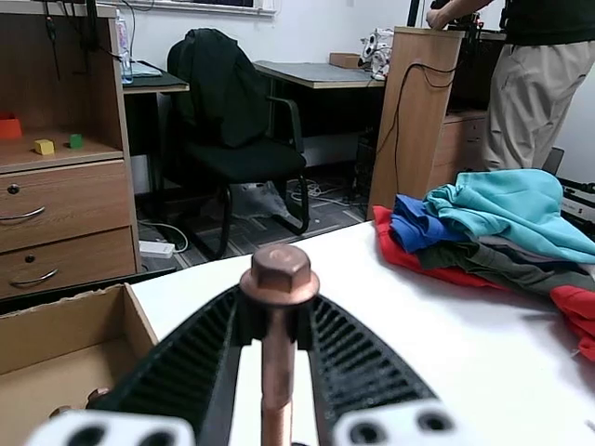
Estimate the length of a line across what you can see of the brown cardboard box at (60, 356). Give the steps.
Real span ≈ 7.9 cm
Opposite edges: (35, 307), (85, 403)
Span in the image = sqrt((85 - 35)^2 + (403 - 307)^2) = 108 px
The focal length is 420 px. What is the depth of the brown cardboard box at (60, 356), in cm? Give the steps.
Distance = focal length * real span / span in the image = 420 * 7.9 / 108 = 30.7 cm
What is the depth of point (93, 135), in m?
1.177
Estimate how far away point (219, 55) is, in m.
1.783
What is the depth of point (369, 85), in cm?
204.5
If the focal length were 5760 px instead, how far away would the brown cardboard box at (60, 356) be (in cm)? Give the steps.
Distance = focal length * real span / span in the image = 5760 * 7.9 / 108 = 421.3 cm
